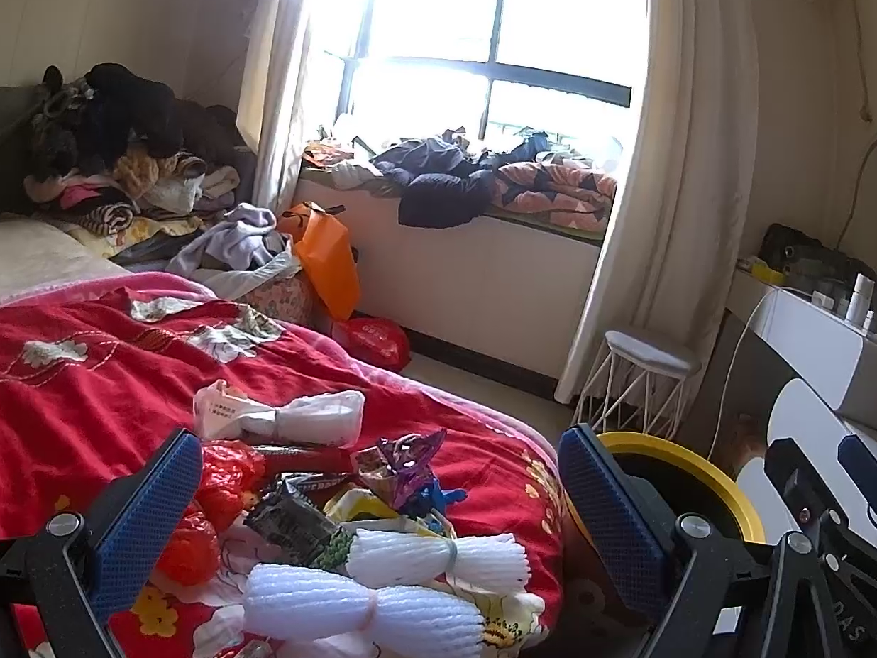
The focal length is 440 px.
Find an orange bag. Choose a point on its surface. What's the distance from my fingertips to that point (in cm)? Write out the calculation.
Where the fingertips would meet: at (373, 430), depth ≈ 13.1 cm
Orange bag: at (321, 243), depth ≈ 165.1 cm
Ahead = object depth − fingertip depth = 165.1 − 13.1 = 152.0 cm
Right of the fingertips ≈ -20.1 cm
Down from the fingertips ≈ -31.3 cm
Distance = √(ahead² + right² + down²) = √(152.0² + (-20.1)² + (-31.3)²) = 156.5 cm
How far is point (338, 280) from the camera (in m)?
1.727
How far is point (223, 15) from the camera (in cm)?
205.7
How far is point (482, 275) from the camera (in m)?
1.689
